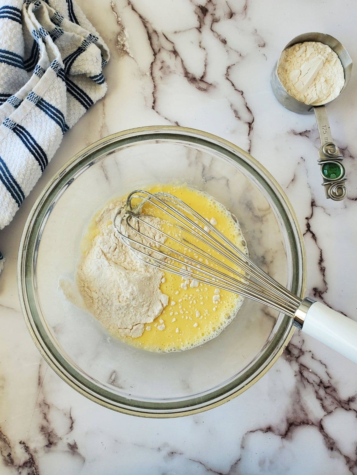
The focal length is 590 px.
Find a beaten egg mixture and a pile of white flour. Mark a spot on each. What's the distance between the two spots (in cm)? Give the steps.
Beaten egg mixture: at (182, 293), depth ≈ 54.0 cm
Pile of white flour: at (117, 280), depth ≈ 51.8 cm
Difference in the image plane ≈ 5.9 cm
Depth difference = 54.0 − 51.8 = 2.2 cm
Total distance = √(difference in the image plane² + depth difference²) = √(5.9² + 2.2²) = 6.3 cm
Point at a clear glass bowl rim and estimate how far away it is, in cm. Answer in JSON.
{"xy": [29, 280], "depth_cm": 51.7}
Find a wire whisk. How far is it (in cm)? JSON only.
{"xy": [195, 250], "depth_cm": 51.4}
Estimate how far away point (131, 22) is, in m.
0.587
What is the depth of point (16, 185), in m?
0.539
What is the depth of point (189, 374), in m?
0.533
